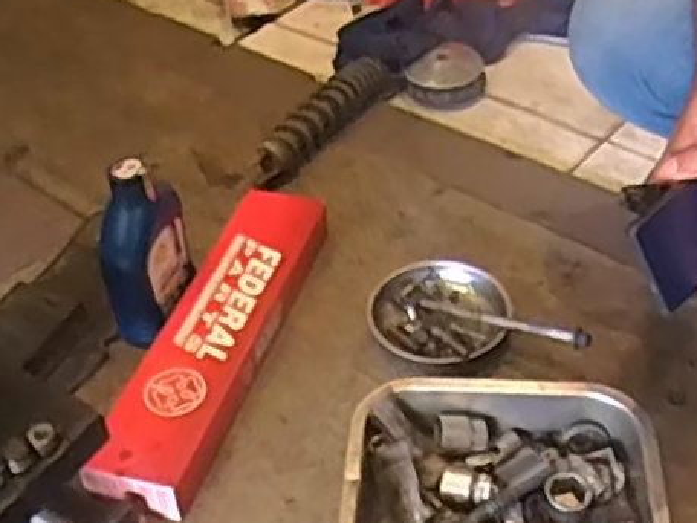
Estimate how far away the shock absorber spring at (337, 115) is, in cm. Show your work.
Endpoints: (255, 185), (392, 72)
Physical size: about 24.2 cm
Size in the image = sqrt((392 - 255)^2 + (185 - 72)^2) = 178 px
Focal length: about 980 px
Depth = focal length * physical size / size in the image = 980 * 24.2 / 178 = 133.2 cm
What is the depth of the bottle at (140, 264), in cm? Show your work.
Endpoints: (120, 159), (156, 337)
Physical size: about 19.1 cm
Size in the image = sqrt((156 - 120)^2 + (337 - 159)^2) = 182 px
Depth = focal length * physical size / size in the image = 980 * 19.1 / 182 = 102.8 cm
